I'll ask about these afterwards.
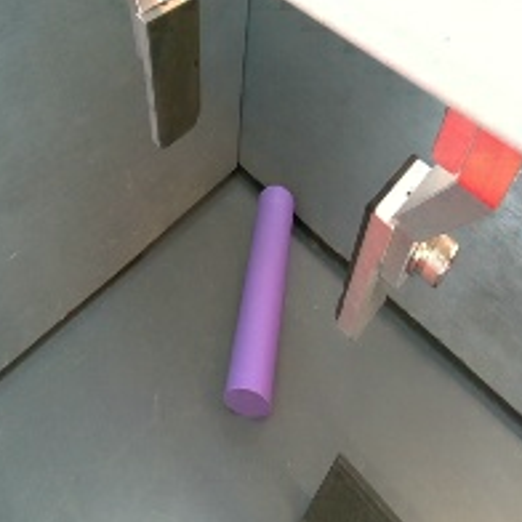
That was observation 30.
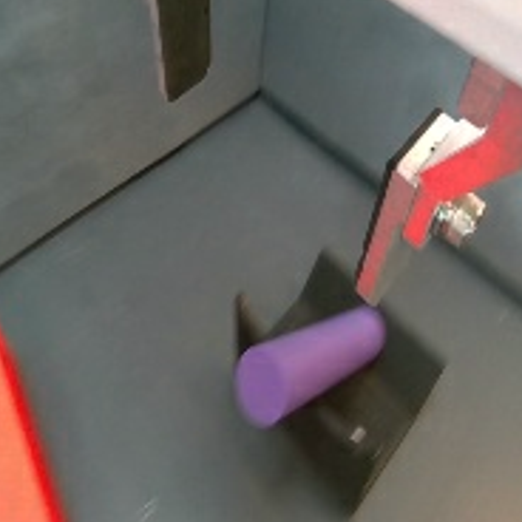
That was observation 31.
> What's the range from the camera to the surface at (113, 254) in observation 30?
~33.9 centimetres
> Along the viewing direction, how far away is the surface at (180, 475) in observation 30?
~27.2 centimetres
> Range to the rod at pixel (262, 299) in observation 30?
~30.9 centimetres
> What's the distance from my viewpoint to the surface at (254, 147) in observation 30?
~40.6 centimetres
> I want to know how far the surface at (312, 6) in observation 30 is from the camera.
~8.0 centimetres
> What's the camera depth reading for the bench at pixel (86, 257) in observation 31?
~42.3 centimetres
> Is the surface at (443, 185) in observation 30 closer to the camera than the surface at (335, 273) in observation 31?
yes
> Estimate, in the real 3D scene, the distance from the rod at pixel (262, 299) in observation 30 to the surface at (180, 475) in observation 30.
~10.9 centimetres
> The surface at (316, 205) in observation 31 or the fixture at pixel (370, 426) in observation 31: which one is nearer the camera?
the fixture at pixel (370, 426) in observation 31
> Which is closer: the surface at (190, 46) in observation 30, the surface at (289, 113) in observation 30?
the surface at (190, 46) in observation 30
